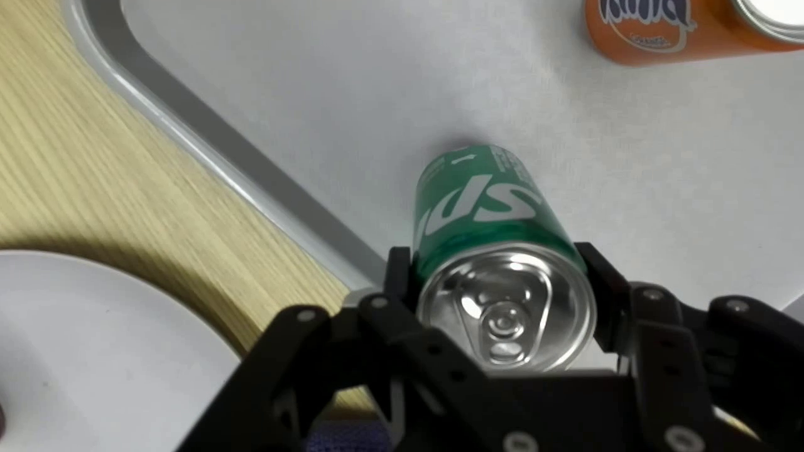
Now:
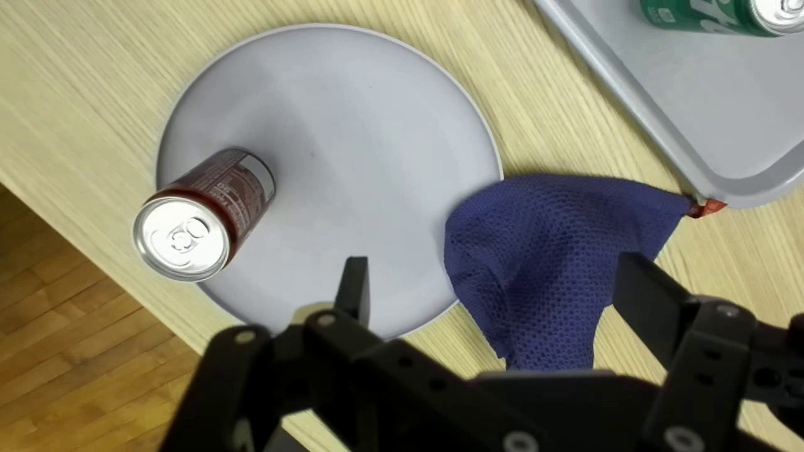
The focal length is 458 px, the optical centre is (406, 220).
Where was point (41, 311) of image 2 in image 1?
out of view
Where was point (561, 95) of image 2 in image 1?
hidden
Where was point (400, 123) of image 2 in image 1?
[148, 352]
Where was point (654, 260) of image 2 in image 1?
out of view
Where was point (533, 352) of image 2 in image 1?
out of view
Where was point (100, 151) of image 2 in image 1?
out of view
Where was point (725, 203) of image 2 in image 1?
out of view
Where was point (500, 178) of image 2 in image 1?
hidden
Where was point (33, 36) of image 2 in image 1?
out of view
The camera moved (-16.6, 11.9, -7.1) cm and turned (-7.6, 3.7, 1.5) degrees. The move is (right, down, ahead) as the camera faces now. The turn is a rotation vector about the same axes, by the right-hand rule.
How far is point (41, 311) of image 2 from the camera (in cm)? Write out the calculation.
In image 1: out of view, so can't triangulate
Estimated depth ≈ 124.2 cm
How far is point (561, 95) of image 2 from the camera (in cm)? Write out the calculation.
In image 1: hidden, so can't triangulate
Estimated depth ≈ 34.4 cm
